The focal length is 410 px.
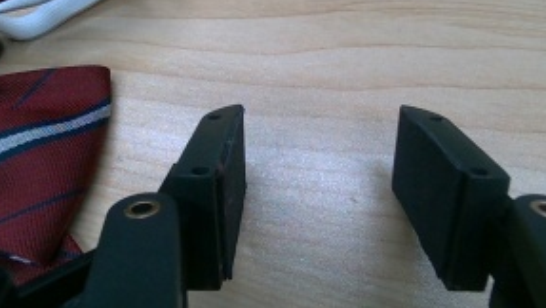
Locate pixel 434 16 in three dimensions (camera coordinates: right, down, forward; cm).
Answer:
(5.5, -4.7, 13.6)

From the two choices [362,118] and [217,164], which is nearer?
[217,164]

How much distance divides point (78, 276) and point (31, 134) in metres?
0.06

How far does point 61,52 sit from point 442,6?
128mm

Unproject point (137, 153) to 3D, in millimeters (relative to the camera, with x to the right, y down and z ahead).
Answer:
(-37, 0, 115)

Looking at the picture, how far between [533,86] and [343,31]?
6.1 centimetres

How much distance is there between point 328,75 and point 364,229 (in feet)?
0.16

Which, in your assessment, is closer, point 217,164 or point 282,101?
point 217,164

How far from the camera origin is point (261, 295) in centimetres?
9.9

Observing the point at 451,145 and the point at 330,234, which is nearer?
the point at 451,145

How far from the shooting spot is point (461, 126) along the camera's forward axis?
117mm

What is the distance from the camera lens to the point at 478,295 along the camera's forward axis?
9.7 centimetres

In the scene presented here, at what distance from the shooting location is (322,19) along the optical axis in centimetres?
13.6

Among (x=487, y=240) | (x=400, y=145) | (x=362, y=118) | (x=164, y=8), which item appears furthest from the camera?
(x=164, y=8)

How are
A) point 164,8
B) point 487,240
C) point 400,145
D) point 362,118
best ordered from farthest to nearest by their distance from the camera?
point 164,8 → point 362,118 → point 400,145 → point 487,240

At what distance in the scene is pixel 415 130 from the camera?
0.09 metres

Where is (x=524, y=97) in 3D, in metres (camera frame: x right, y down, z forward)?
(0.076, -0.017, 0.121)

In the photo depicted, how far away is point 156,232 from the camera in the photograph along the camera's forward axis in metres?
0.06

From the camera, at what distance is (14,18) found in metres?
0.13

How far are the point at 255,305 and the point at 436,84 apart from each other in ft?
0.27

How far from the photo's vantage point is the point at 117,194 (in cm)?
11.0

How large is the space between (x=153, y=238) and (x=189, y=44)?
8.5 cm

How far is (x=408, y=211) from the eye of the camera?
98mm
